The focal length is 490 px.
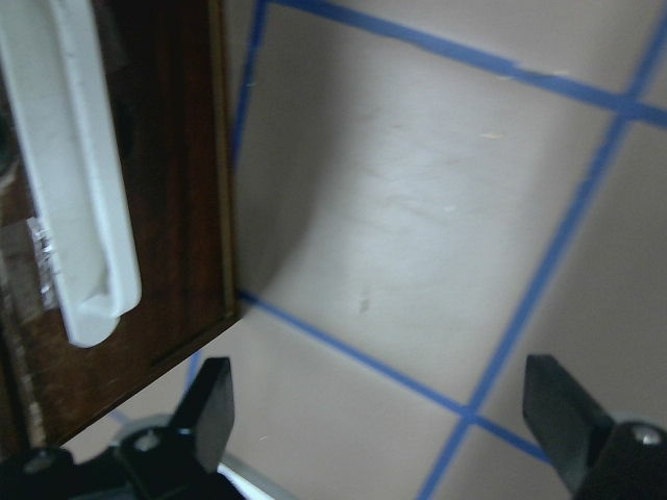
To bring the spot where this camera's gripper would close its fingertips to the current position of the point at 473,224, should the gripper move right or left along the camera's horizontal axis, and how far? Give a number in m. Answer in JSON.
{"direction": "right", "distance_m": 0.075}

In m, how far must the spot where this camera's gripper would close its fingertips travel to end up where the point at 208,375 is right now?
0.055

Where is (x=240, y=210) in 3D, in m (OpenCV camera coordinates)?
(-0.083, -0.030, 0.396)

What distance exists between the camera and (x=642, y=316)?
29.5 centimetres

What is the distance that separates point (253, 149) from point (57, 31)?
0.179 metres

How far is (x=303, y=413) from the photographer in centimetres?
43.6

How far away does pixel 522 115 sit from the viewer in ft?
0.950

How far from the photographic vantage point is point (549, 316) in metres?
0.319

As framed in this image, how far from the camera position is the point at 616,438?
0.101m

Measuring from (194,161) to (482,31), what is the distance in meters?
0.201

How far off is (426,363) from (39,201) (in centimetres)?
27.2

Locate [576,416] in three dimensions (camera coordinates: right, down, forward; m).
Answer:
(0.054, 0.039, 0.112)

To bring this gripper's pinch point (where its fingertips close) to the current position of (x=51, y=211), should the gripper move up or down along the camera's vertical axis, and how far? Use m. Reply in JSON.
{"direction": "up", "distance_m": 0.055}

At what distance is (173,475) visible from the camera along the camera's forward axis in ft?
0.289

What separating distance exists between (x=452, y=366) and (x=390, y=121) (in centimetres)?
18.2

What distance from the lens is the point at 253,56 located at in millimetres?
348

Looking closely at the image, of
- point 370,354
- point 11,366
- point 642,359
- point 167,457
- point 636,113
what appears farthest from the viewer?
point 370,354

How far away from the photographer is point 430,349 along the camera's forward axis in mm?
363

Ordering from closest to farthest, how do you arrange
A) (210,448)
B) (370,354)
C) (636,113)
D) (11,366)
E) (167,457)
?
(167,457), (210,448), (11,366), (636,113), (370,354)

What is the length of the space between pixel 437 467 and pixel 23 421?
0.293 meters

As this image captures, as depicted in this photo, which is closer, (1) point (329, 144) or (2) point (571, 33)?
(2) point (571, 33)

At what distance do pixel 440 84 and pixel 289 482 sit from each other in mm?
387

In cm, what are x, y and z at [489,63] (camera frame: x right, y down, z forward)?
(8.7, -11.0, 28.8)

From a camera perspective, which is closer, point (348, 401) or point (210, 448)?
point (210, 448)

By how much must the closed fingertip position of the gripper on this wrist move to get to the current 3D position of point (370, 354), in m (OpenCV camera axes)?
(0.011, 0.046, 0.228)

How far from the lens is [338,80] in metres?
0.330

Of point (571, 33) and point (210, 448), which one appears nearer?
point (210, 448)
